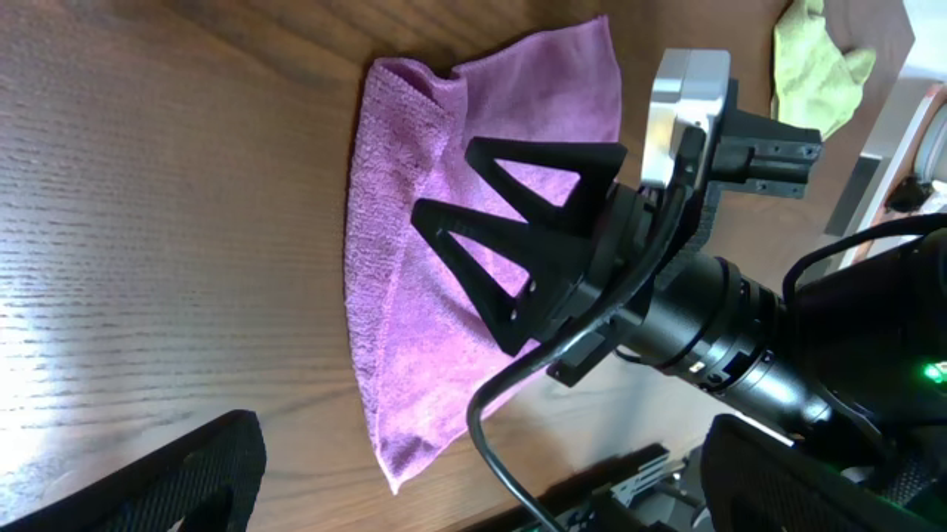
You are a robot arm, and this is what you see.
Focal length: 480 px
Q: left or right of the gripper, the cloth @ (537, 93)?
A: right
Q: Would moving the gripper 20 cm in its pointing direction leave it still before the cloth @ (537, 93)?
A: Yes
Q: In the hand cam, gripper up or down to aim squarely at the cloth @ (537, 93)?
A: up
